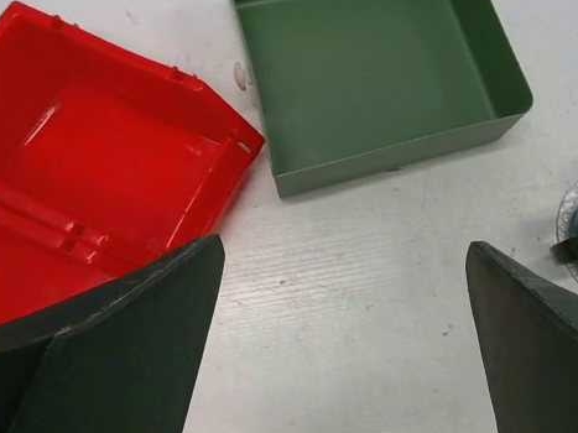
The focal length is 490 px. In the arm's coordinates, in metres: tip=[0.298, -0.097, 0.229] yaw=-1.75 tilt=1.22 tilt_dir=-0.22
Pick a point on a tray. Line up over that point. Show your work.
Tray: pixel (384, 63)
Where the gripper would land: (322, 312)
Error right in the picture ≈ 0.045 m
Error up in the picture ≈ 0.206 m
Picture right, in the arm's axes = (cos(yaw), sin(yaw)) = (cos(-1.75), sin(-1.75)) = (-0.178, -0.984)
Picture up, in the arm's axes = (-sin(yaw), cos(yaw)) = (0.984, -0.178)
Move = error right * picture right + error up * picture up = 0.045 * (-0.178, -0.984) + 0.206 * (0.984, -0.178) = (0.195, -0.081) m
New position = tip + move = (0.298, -0.097) + (0.195, -0.081) = (0.493, -0.178) m
Length of the move = sqrt(0.195^2 + (-0.081)^2) = 0.211 m
Lined up to begin with (within 0.02 m)? 0.211 >= 0.02, so no
